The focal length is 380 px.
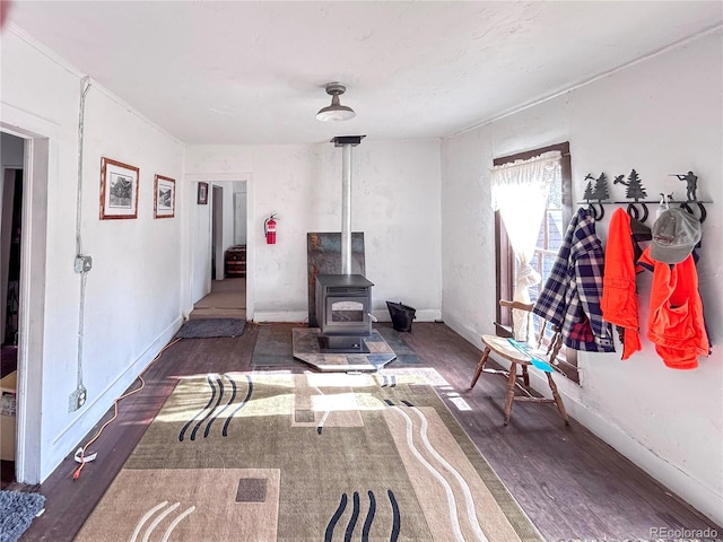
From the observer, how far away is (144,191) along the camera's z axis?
353cm

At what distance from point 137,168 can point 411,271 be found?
3.29 meters

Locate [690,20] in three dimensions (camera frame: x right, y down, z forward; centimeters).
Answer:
(150, -114, 175)

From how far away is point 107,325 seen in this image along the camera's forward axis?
282 centimetres

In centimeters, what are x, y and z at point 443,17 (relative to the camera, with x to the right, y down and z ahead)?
(38, -118, 179)

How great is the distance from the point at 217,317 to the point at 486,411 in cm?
371

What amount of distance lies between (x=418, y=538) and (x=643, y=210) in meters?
2.04

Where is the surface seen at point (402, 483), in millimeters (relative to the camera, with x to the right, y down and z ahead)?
(212, 1096, 1980)

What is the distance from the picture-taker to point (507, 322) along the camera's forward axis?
11.9 feet

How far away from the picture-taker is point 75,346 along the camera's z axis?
7.79 ft

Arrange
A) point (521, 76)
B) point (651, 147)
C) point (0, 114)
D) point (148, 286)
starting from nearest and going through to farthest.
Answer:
point (0, 114) < point (651, 147) < point (521, 76) < point (148, 286)

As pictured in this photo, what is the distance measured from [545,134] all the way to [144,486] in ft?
11.3

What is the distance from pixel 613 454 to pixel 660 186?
155cm

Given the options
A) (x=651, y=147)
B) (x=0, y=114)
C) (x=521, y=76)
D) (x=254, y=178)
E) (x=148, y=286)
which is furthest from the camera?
(x=254, y=178)

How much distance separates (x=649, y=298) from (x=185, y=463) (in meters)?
2.70

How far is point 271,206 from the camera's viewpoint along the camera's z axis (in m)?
5.02

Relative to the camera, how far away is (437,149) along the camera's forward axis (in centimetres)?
500

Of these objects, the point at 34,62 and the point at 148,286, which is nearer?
the point at 34,62

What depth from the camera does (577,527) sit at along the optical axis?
5.62 feet

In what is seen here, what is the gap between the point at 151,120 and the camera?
3.57 meters

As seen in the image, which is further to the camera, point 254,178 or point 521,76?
point 254,178

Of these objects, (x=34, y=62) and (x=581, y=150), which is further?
(x=581, y=150)

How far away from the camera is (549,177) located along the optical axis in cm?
290
